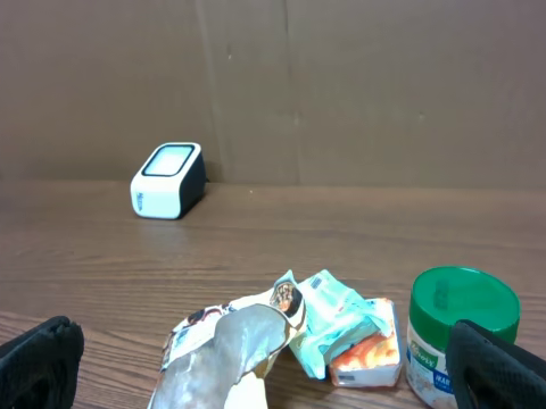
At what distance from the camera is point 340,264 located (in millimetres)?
429

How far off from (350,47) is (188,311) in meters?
0.430

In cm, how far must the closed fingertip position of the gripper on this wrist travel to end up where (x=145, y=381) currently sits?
26.2

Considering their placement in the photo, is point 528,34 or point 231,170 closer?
point 528,34

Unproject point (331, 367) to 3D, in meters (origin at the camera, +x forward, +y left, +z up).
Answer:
(0.279, -0.044, -0.124)

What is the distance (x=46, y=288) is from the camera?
44.1cm

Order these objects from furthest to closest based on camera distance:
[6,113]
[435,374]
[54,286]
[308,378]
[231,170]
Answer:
[6,113], [231,170], [54,286], [308,378], [435,374]

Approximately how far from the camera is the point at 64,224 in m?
0.602

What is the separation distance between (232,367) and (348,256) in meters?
0.240

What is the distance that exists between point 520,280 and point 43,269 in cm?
56.3

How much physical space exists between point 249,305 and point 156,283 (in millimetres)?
167

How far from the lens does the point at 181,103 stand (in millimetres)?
662

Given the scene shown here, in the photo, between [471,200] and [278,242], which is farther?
[471,200]

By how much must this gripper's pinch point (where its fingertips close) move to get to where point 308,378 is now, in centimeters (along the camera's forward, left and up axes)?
(19.9, -2.9, -10.5)

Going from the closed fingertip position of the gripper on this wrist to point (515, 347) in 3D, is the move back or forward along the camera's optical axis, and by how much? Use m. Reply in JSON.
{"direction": "back", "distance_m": 0.019}

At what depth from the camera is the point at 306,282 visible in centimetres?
36.1

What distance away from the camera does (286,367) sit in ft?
1.002

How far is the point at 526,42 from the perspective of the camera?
478mm

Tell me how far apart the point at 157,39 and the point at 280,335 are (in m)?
0.561

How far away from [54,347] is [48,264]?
1.604ft

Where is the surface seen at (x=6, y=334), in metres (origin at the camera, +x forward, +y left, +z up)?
(0.375, 0.275, -0.134)

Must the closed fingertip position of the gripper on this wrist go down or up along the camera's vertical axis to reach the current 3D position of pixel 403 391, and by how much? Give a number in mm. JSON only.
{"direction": "down", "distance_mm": 106}

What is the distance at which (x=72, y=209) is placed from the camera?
0.653 meters

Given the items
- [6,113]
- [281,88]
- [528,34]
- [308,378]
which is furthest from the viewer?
[6,113]

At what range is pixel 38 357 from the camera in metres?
0.074

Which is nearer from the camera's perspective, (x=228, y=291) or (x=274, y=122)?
(x=228, y=291)

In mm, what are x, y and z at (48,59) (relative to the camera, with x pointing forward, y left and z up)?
(713, 440, 284)
